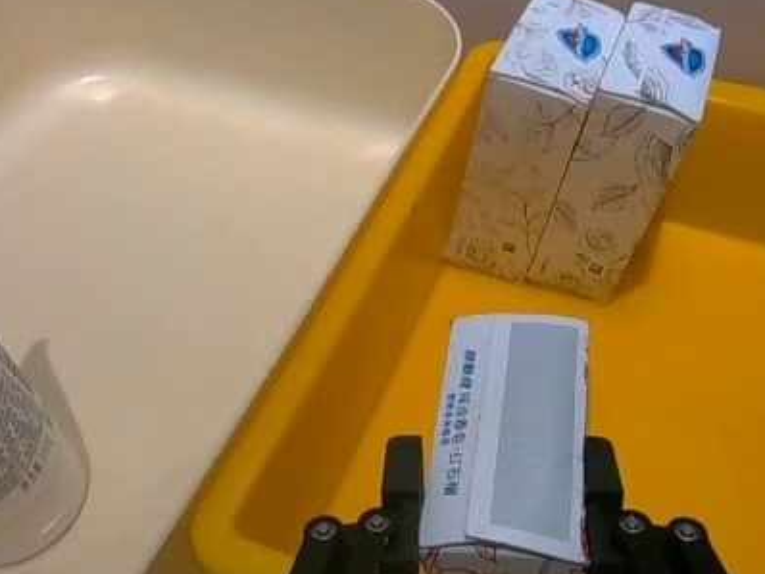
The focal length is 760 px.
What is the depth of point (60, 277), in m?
0.326
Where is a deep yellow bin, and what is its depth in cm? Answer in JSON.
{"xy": [764, 358], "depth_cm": 30.4}
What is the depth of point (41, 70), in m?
0.391
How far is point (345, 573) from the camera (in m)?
0.145
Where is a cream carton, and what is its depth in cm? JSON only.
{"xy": [648, 104], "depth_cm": 24.1}
